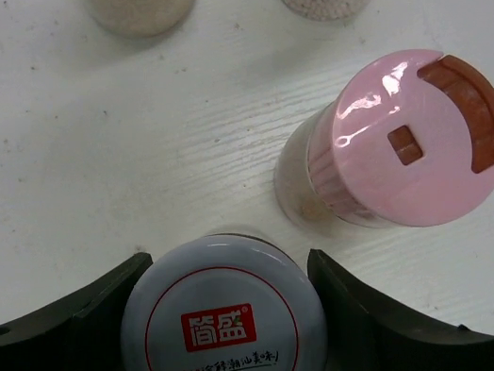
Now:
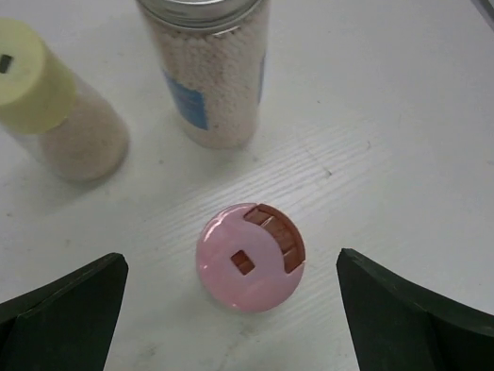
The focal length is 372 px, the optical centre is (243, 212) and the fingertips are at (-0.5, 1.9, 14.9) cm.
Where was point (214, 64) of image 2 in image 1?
out of view
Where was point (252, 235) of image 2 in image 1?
[429, 104]
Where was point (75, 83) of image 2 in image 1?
out of view
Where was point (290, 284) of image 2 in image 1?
[478, 192]
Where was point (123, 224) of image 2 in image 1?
[178, 101]
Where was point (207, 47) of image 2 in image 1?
out of view
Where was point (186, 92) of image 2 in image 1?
out of view
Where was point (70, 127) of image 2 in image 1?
out of view
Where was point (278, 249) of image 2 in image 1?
[467, 134]
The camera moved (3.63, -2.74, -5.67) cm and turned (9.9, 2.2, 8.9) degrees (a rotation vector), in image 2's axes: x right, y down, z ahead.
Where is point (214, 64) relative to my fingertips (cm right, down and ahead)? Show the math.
Same point in image 1: out of view, so can't triangulate
Depth by eye ≈ 16.7 cm
Right of the camera = (x - centre x) * depth / focal length = (214 - 243) * 16.7 / 372 = -1.3 cm
Down from the camera = (y - centre y) * depth / focal length = (64 - 212) * 16.7 / 372 = -6.6 cm
From the fingertips = (right, down, depth) - fingertips = (-1.3, -6.6, 16.7) - (-0.5, 1.9, 14.9) = (-0.8, -8.5, 1.8) cm
Is that point where the fingertips would close? no
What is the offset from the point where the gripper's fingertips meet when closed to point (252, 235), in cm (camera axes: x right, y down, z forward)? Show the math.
Same point in image 1: (429, 104)
Lens distortion: small
Without the rotation = (429, 104) rotated by (-9.9, -2.2, -8.9) degrees = (392, 147)
Parallax in x = 392 - 252 = 140 px
Pixels from centre = 392 - 243 = 149 px
Depth = (focal length * move right - pixels from centre * move ahead) / parallax = (372 * 3.63 - 149 * (-5.67)) / 140 = (1350.36 - (-844.83)) / 140 = 2195.19 / 140 = 15.7 cm
Right of the camera = (x - centre x) * depth / focal length = (252 - 243) * 15.7 / 372 = 0.4 cm
Down from the camera = (y - centre y) * depth / focal length = (235 - 212) * 15.7 / 372 = 1.0 cm
From the fingertips = (right, down, depth) - fingertips = (0.4, 1.0, 15.7) - (-0.5, 1.9, 14.9) = (0.9, -0.9, 0.8) cm
Is that point where the fingertips would close? maybe
